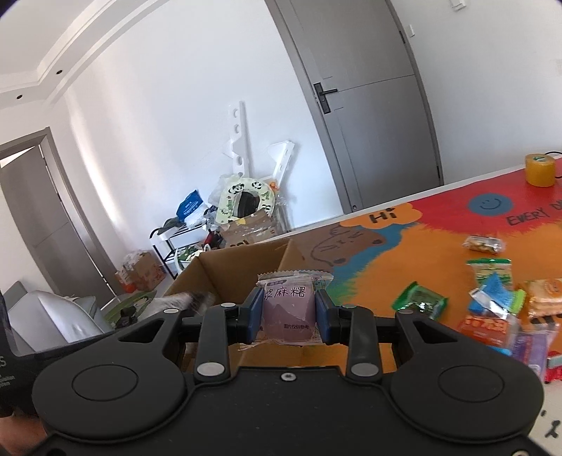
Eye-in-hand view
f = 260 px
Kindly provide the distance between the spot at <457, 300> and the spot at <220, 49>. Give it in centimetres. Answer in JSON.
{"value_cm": 198.9}
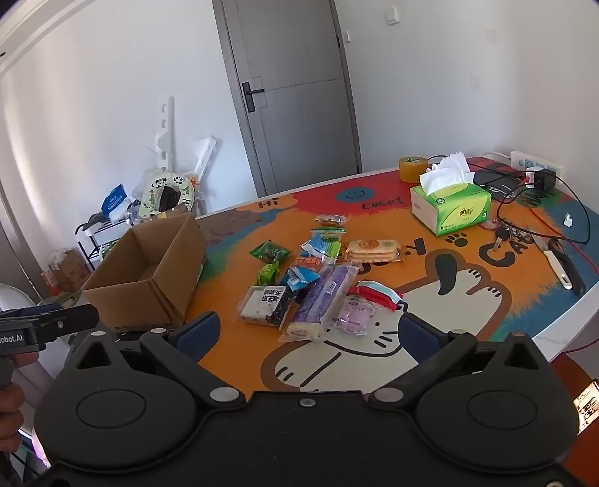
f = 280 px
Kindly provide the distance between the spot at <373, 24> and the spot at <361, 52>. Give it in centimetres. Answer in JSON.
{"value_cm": 28.2}
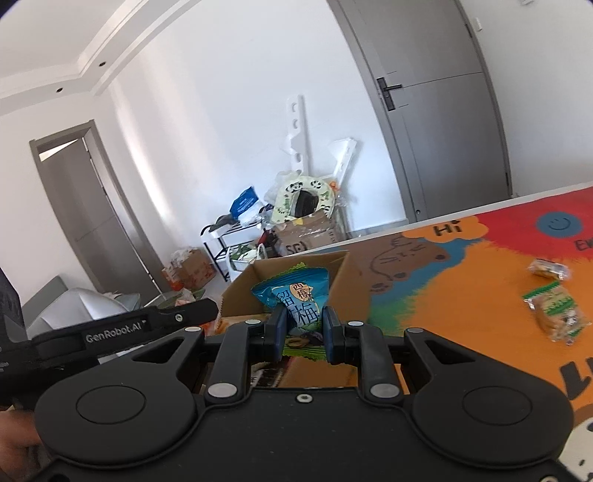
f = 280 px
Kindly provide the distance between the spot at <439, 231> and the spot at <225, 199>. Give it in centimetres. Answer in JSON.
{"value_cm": 198.3}
